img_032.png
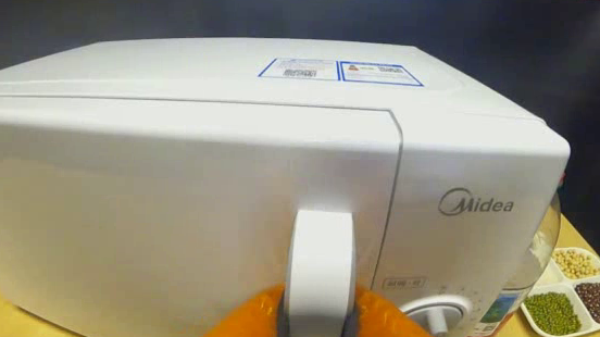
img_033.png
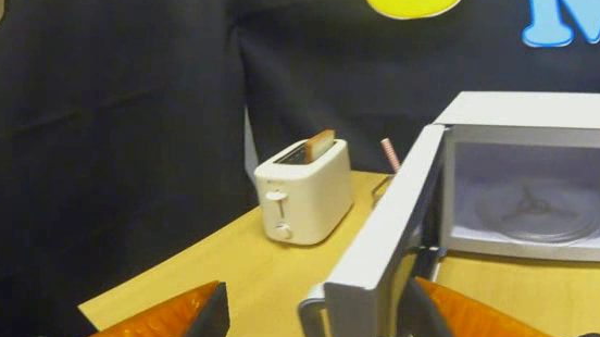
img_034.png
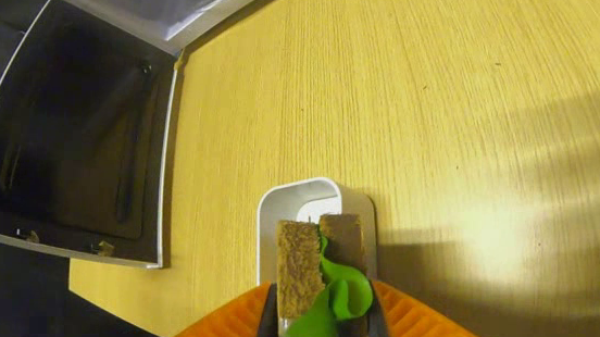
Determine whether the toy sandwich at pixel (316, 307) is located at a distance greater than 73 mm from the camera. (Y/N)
Y
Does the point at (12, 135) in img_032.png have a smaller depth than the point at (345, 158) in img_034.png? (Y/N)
Y
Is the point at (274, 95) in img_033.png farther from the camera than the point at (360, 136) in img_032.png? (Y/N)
Y
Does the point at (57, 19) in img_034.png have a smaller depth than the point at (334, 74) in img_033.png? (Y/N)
Y
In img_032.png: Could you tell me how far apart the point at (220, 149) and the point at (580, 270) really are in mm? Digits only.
416
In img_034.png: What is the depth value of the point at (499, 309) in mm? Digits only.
166
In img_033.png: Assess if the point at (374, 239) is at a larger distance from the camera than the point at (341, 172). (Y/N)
N
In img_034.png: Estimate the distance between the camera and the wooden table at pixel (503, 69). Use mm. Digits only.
199
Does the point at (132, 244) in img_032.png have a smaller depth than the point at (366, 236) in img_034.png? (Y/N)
Y
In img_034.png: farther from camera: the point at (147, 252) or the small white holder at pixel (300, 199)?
point at (147, 252)
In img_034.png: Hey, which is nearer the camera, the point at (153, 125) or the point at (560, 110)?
point at (560, 110)
